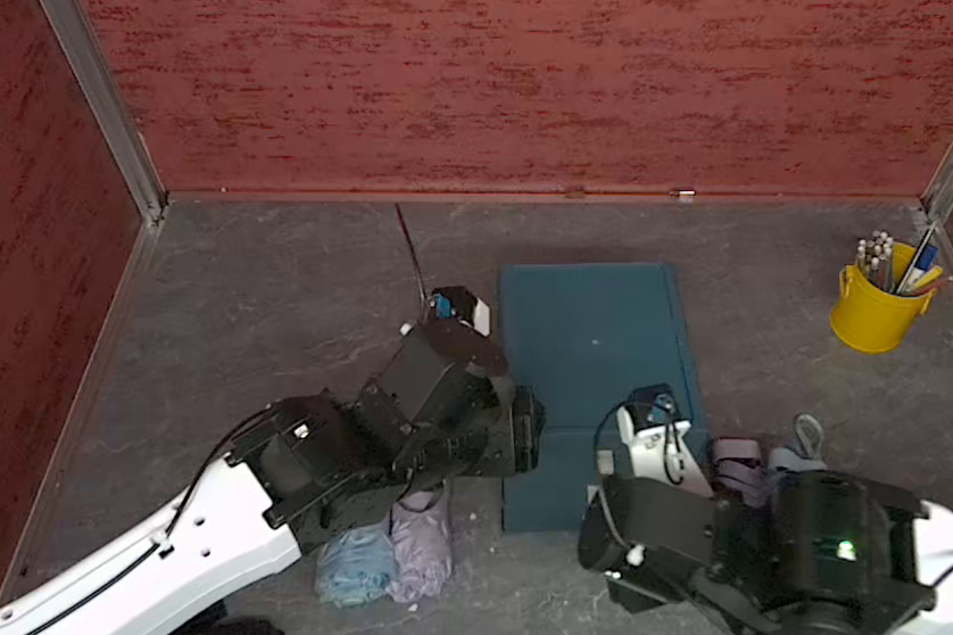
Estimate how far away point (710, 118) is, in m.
1.159
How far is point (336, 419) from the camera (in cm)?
51.0
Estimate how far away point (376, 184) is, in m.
1.261
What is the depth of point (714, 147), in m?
1.202
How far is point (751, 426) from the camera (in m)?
1.004
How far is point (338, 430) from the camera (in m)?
0.501
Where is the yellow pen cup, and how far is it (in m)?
(869, 319), 1.032 m
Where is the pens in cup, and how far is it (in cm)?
(905, 269), 102.8 cm
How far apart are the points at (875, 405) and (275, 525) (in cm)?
80.8
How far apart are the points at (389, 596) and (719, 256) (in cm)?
64.0
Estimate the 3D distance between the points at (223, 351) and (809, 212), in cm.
85.6
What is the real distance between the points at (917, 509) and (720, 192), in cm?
88.3
